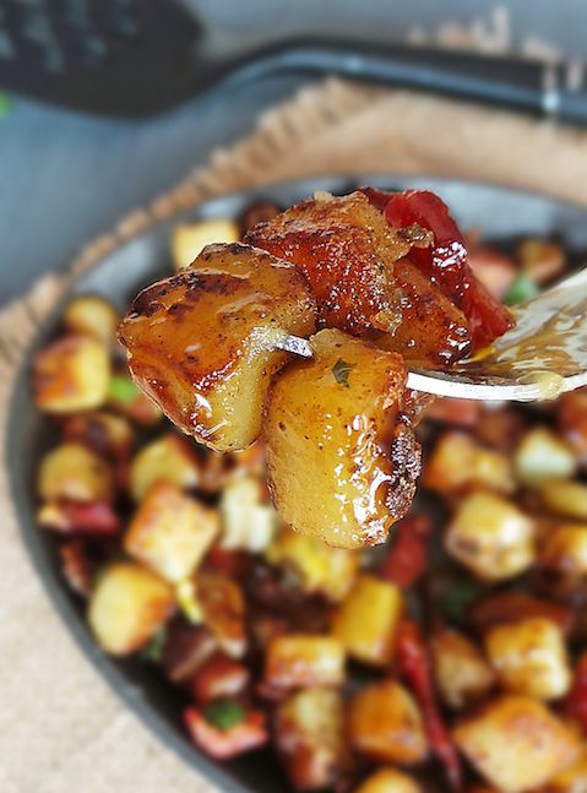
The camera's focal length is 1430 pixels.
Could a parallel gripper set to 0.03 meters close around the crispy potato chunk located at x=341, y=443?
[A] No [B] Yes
B

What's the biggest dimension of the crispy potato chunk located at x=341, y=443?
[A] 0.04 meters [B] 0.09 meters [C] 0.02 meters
C

